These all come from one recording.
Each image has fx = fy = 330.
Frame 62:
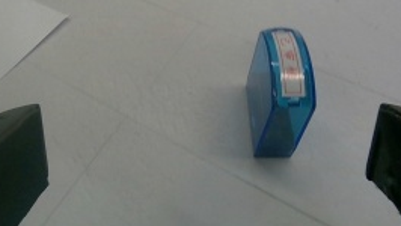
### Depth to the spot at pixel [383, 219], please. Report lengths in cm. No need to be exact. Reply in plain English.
17 centimeters or so.

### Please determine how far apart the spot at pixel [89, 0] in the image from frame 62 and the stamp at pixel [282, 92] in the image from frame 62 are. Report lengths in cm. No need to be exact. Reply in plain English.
Roughly 18 centimeters in a straight line.

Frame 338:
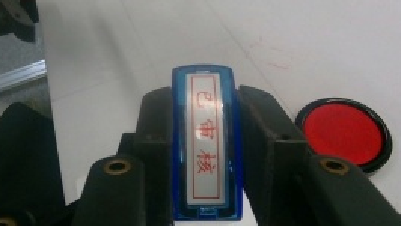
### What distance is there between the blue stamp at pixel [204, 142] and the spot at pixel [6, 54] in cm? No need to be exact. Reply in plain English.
I'd say 162 centimeters.

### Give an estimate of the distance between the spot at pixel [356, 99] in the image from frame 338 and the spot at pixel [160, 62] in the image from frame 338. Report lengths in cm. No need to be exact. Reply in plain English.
19 centimeters

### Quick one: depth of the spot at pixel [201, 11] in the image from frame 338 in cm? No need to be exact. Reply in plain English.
Roughly 38 centimeters.

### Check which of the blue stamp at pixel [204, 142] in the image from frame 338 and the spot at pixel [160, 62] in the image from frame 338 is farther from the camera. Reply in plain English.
The spot at pixel [160, 62] in the image from frame 338 is deeper.

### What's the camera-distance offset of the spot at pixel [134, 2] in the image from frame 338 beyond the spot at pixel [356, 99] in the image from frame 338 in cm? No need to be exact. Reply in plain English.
It's 11 centimeters farther away.

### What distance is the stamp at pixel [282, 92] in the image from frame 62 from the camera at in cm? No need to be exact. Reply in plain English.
The depth is 15 centimeters.

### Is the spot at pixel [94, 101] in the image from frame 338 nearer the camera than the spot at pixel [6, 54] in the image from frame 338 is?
yes

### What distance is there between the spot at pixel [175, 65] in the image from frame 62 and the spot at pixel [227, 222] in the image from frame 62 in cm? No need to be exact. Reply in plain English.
Around 11 centimeters, point to point.

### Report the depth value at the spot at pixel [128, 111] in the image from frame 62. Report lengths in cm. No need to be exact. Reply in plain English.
About 20 centimeters.

